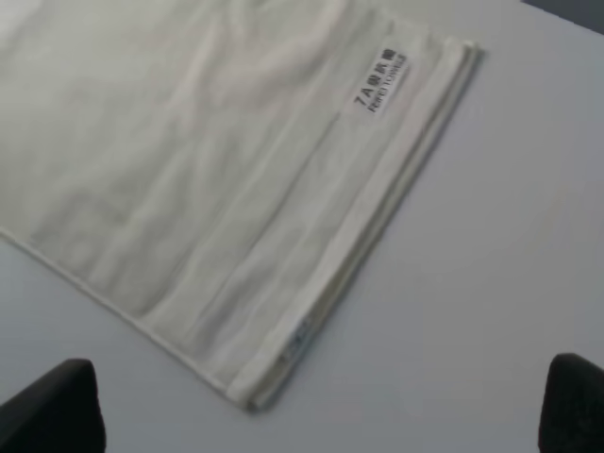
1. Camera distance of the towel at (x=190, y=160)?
About 467 mm.
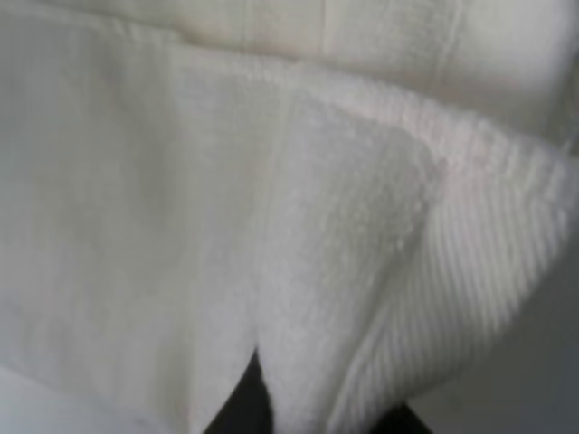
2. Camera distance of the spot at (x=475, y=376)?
About 184 mm.
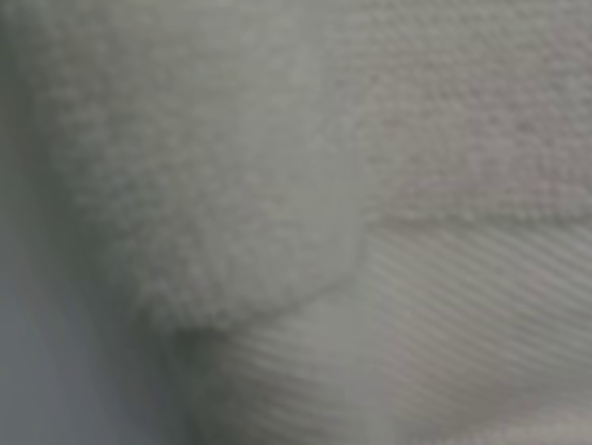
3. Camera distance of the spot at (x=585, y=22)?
About 95 mm.
